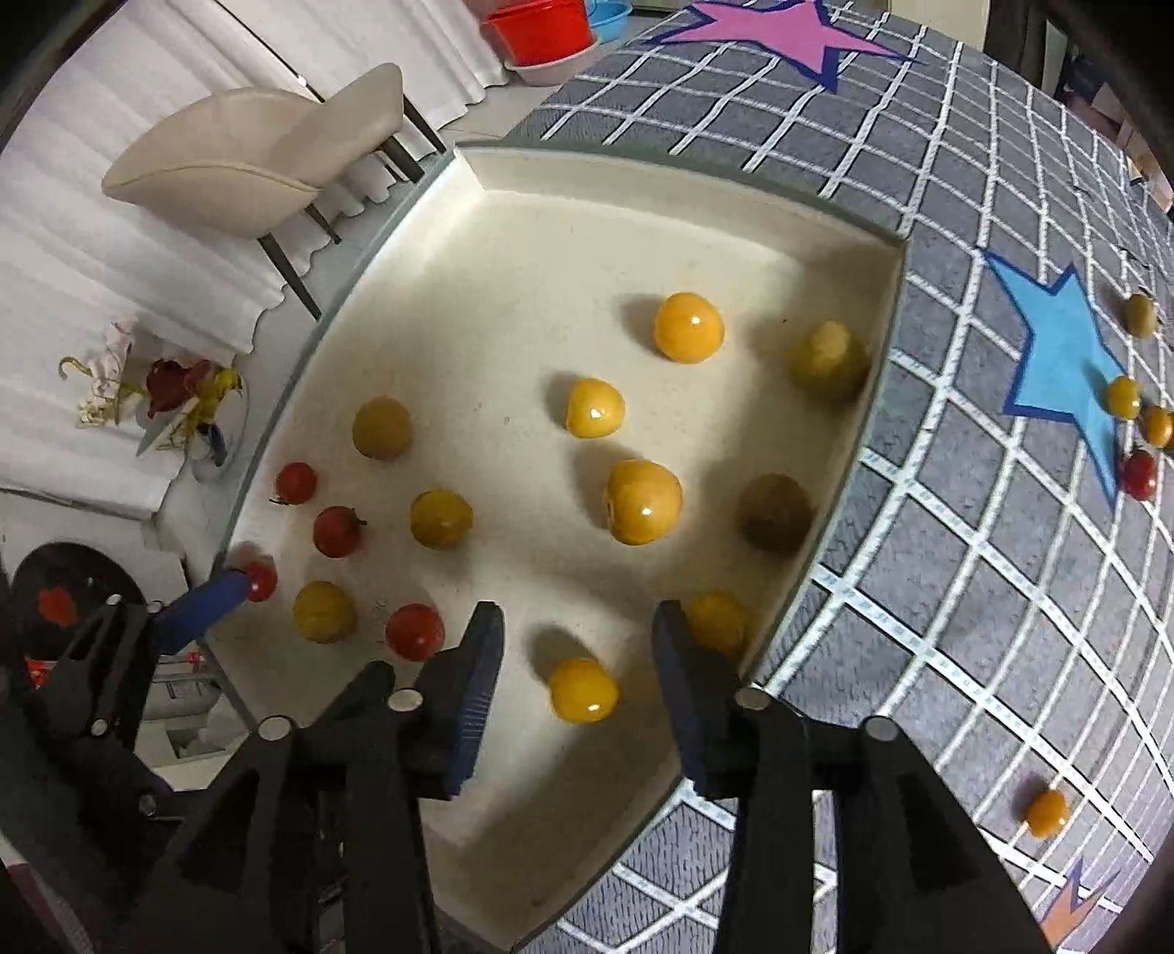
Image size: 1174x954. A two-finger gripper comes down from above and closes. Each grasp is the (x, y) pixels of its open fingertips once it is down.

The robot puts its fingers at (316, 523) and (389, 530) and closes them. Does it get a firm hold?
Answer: Yes

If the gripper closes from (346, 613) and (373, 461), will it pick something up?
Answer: No

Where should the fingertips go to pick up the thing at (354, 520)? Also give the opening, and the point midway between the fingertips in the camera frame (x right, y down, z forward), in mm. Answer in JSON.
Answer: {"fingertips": [[341, 500], [359, 569]], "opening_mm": 32, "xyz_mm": [-95, 14, 173]}

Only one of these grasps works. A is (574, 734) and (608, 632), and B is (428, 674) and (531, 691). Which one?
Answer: A

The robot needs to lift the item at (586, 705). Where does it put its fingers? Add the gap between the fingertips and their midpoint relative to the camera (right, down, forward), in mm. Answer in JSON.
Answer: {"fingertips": [[531, 677], [655, 688]], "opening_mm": 41, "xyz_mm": [5, 58, 136]}

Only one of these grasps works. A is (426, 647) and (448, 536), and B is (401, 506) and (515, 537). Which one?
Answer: B

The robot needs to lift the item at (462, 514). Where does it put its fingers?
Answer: [[441, 580], [467, 468]]

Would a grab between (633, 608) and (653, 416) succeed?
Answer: Yes

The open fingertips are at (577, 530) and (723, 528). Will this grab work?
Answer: Yes

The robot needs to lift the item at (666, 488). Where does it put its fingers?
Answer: [[586, 554], [707, 465]]

